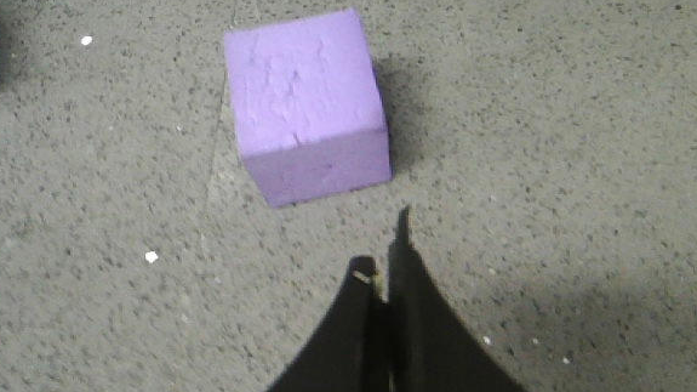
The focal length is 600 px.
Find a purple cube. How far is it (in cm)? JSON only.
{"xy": [310, 123], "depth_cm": 23.2}
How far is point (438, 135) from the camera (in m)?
0.292
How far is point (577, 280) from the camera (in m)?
0.258
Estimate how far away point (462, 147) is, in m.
0.289
